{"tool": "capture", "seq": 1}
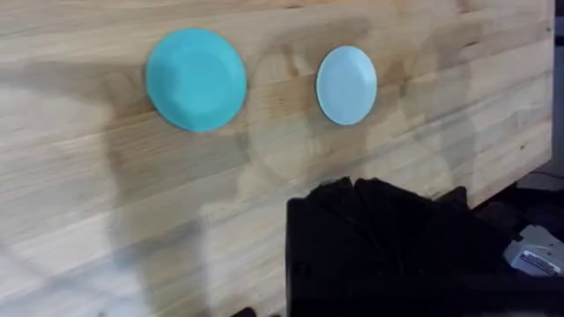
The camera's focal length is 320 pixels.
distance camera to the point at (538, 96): 778 millimeters
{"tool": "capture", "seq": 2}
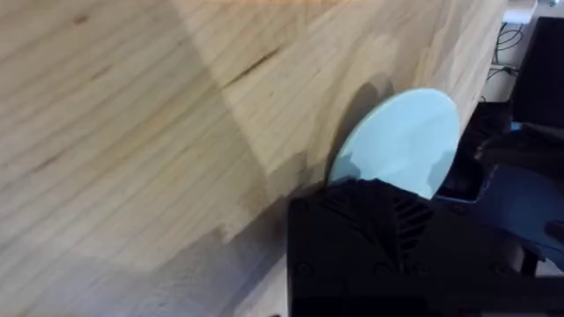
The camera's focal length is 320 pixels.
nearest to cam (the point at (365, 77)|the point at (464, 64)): the point at (365, 77)
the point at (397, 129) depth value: 192 millimeters
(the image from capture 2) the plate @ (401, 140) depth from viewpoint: 197 millimeters
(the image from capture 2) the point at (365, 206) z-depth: 166 millimeters
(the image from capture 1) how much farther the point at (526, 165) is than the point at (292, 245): 659 millimeters
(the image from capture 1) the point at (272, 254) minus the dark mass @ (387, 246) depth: 321 millimeters
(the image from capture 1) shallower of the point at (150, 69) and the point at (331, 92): the point at (150, 69)
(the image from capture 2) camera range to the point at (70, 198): 76 millimeters
